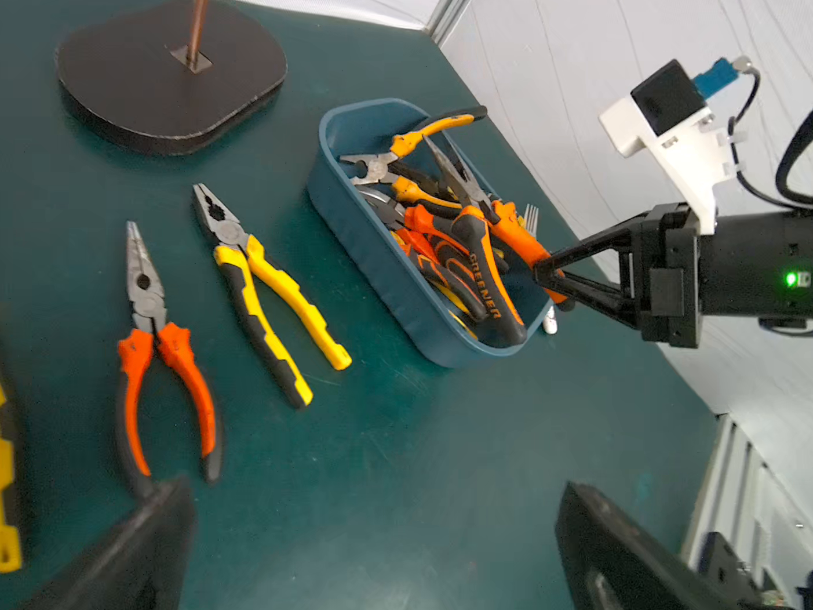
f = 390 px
> how far is the blue plastic box located at (369, 245) in front of gripper along the direction its pointing
Answer in millimeters. Leave out the unit.
234
> What is the lateral distance, with direction, from the gripper tips to the blue plastic box located at (369, 245) in millimeters? Leave out the unit. Positive means left.
+6
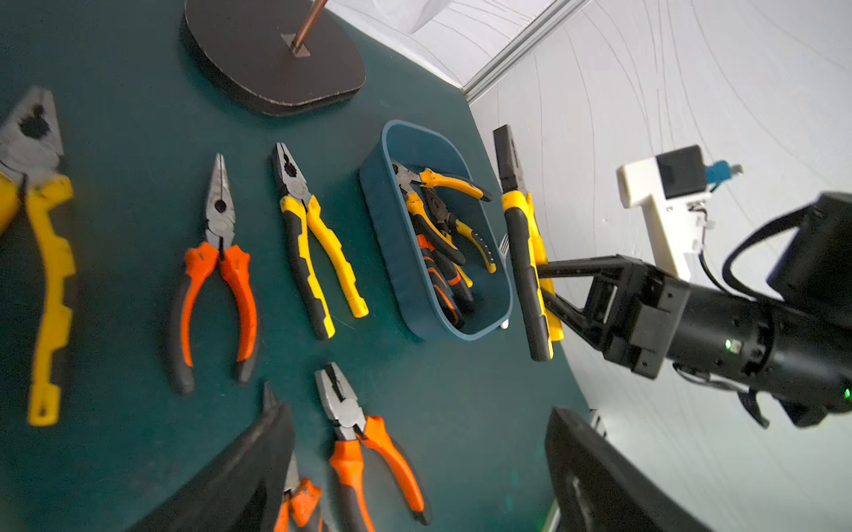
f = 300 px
> how far is the blue storage box located at (392, 240) in front of gripper along the direction its pointing
Answer in millimeters. Leave out the unit.
230
> What is the lateral distance, with direction, from the gripper tips to the blue storage box located at (392, 240) in millimeters? Leave out the unit. Positive means left.
+30
